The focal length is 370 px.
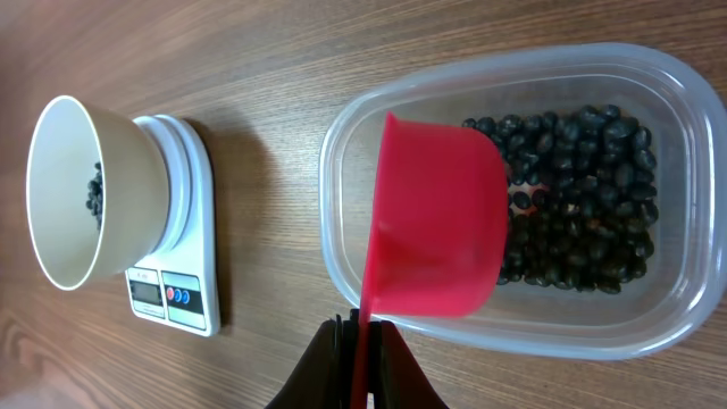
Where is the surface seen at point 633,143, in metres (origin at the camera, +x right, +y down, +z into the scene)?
(0.116, -0.026, 0.155)

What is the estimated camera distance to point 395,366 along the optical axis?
0.224ft

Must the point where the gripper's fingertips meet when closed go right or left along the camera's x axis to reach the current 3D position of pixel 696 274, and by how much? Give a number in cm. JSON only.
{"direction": "right", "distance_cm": 11.1}

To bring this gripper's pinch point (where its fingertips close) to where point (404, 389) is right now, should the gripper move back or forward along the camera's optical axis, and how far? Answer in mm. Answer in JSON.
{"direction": "back", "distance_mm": 34}

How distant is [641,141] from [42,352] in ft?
2.90

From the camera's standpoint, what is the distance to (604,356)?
5.19 inches

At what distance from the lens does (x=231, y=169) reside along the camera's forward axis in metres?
0.35

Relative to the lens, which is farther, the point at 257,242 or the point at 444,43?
the point at 257,242

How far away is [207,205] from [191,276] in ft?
0.23

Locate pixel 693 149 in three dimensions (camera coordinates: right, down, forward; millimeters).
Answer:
(109, -18, 119)

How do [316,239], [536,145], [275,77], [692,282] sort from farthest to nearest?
[275,77]
[316,239]
[536,145]
[692,282]

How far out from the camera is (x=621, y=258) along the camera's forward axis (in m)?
0.16

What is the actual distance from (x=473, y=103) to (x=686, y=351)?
0.16m

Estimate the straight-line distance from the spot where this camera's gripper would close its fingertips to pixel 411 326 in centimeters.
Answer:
8.7

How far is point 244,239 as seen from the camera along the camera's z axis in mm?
344

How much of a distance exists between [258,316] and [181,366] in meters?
0.15

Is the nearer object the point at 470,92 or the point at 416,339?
the point at 470,92

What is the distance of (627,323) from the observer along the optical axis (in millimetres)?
133

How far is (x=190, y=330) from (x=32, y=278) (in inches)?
20.19

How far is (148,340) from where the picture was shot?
445 millimetres

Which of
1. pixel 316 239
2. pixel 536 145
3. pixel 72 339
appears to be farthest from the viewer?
pixel 72 339

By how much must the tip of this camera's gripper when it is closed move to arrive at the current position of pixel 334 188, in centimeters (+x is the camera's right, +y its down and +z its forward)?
(-1.3, -4.3, 10.4)

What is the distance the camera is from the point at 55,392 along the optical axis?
61.9cm

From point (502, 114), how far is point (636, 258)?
0.09 metres

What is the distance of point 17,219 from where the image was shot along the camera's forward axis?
69.7 cm

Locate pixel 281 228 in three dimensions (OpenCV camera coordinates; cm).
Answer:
(-6.8, 2.2, 31.8)

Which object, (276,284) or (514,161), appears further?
(276,284)
